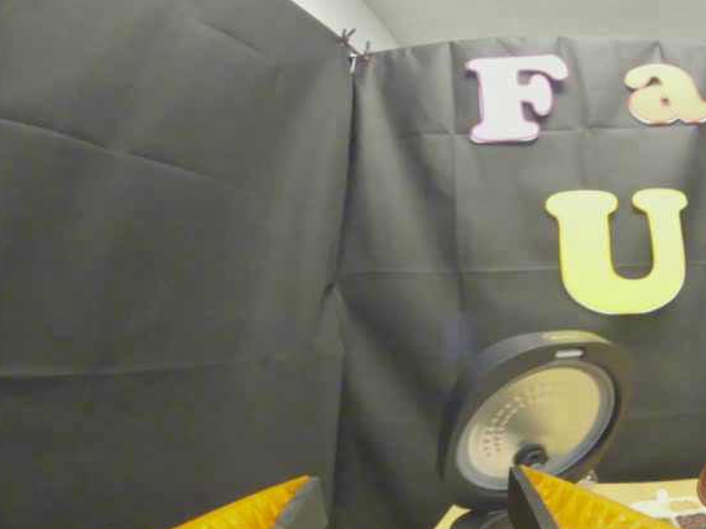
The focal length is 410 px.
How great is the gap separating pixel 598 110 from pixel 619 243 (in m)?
0.448

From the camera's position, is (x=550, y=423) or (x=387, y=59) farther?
(x=387, y=59)

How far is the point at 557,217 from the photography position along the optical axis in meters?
0.860

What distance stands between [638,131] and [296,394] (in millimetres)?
1151

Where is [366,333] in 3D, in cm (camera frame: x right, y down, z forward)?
(3.2, 19.8, 100.0)

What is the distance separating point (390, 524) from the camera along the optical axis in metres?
0.898

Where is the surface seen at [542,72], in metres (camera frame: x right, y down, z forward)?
(0.540, -0.667, 0.984)

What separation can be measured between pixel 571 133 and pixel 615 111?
164 mm

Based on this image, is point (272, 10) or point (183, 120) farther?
point (272, 10)

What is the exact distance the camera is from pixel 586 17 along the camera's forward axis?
74.23 inches

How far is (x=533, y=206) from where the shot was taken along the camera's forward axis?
0.898 meters

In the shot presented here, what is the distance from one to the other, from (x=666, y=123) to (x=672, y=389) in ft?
2.582

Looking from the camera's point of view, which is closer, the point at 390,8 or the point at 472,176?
the point at 472,176

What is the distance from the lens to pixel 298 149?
3.314 ft

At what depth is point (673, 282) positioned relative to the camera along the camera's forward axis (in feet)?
2.243

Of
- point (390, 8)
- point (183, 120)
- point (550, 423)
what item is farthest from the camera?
point (390, 8)

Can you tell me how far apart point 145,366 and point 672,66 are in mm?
1585

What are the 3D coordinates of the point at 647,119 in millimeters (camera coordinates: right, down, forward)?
(770, -462, 806)

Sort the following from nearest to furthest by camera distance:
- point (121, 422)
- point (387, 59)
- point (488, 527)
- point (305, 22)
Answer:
1. point (488, 527)
2. point (121, 422)
3. point (305, 22)
4. point (387, 59)

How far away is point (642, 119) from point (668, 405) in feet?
2.754

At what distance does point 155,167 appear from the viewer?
26.39 inches

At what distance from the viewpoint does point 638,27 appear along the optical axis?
5.696 ft

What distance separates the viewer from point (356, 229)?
107.8cm
